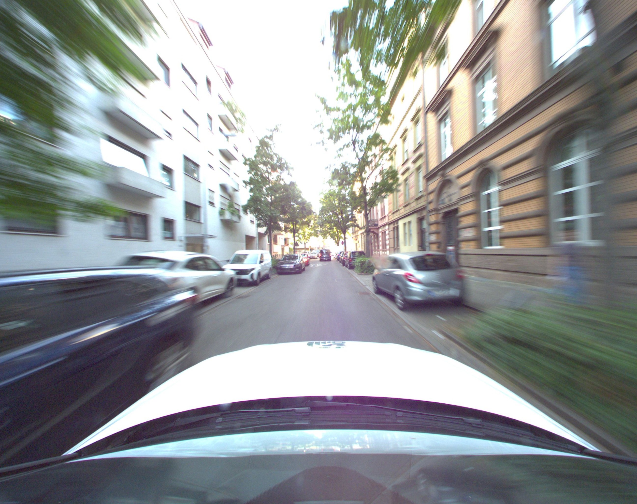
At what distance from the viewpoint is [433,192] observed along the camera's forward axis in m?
14.4

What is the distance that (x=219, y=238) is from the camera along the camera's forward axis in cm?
1864

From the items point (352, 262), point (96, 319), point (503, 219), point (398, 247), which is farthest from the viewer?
point (398, 247)

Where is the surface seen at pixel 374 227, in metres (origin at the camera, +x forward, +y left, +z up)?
(29.25, -6.39, 2.76)

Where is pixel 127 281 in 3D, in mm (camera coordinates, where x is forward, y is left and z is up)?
(2519, 2069, -326)

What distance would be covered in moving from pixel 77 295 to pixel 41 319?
33 centimetres

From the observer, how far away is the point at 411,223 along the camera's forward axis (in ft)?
59.9

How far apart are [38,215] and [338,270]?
17457mm

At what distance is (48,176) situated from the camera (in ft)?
12.3

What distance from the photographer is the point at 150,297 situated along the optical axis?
8.66 ft

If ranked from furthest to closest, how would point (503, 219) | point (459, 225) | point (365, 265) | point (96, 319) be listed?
point (365, 265)
point (459, 225)
point (503, 219)
point (96, 319)

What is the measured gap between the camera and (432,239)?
48.2ft

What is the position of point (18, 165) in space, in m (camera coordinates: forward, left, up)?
(3.19, 4.07, 1.13)

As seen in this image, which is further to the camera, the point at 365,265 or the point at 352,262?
the point at 352,262

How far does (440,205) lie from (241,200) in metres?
18.4

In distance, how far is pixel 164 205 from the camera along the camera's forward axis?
12.5 m

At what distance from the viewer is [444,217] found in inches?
553

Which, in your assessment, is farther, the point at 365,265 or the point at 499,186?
the point at 365,265

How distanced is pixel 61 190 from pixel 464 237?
511 inches

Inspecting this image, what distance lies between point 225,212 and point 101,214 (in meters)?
15.4

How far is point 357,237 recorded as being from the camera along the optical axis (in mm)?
48774

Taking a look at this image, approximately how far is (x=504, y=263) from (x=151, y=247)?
15126 millimetres

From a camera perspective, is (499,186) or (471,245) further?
(471,245)
